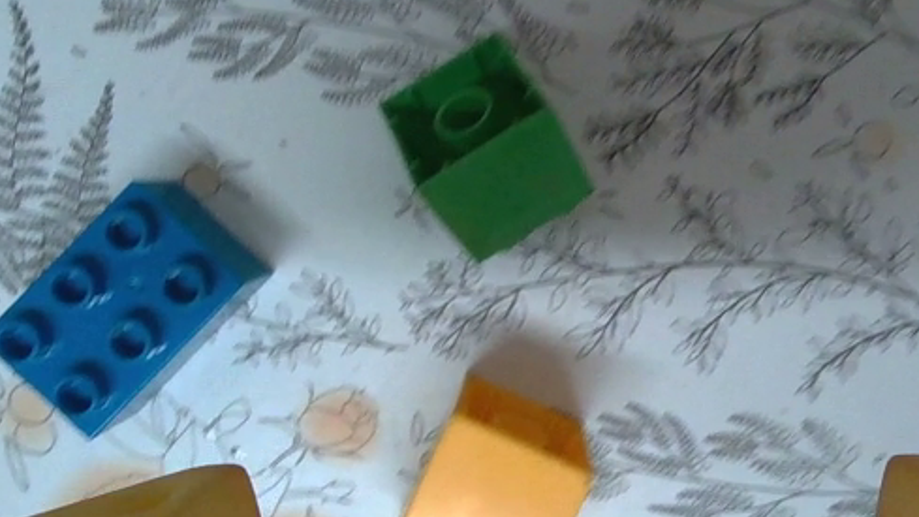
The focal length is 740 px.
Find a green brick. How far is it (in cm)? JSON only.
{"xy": [495, 168], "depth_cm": 14.7}
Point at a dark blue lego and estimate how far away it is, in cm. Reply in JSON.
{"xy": [145, 284], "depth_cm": 15.2}
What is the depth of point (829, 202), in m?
0.18
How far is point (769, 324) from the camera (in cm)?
17.9
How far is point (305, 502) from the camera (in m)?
0.18
